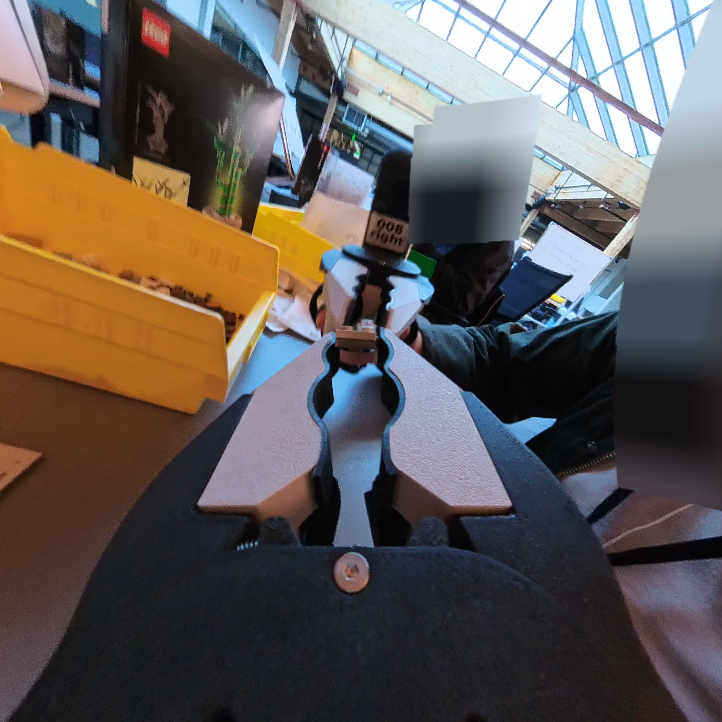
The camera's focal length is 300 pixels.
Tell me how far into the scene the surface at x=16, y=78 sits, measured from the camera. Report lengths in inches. Estimated at 11.1 in.
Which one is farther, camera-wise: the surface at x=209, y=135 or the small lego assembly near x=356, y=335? The surface at x=209, y=135 is further.
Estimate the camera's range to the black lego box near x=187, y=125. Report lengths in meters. It's 0.366 m away.
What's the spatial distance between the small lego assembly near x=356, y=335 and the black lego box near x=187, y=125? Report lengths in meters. About 0.423 m apart.
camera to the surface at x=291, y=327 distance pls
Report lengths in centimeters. 42.2 cm or so.
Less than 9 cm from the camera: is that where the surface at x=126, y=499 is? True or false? false
